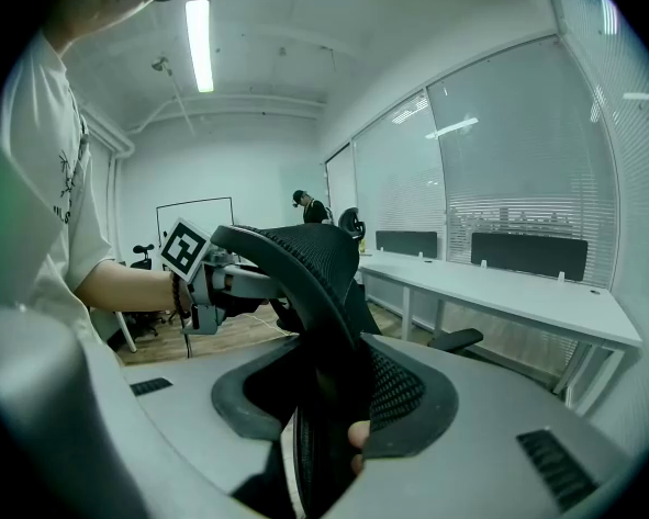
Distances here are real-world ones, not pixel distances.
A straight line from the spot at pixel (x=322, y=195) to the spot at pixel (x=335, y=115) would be one hundred forty-seven centimetres long.
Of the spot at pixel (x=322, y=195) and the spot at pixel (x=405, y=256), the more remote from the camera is the spot at pixel (x=322, y=195).
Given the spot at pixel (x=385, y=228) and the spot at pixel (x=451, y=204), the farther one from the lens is the spot at pixel (x=385, y=228).
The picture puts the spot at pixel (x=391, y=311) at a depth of one hundred ninety-six centimetres.
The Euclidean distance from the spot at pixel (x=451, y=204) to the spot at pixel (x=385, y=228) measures eighty-one centimetres.
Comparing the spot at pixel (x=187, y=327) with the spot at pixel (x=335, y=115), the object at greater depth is the spot at pixel (x=335, y=115).
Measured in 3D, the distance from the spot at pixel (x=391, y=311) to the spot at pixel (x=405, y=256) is eighty centimetres.
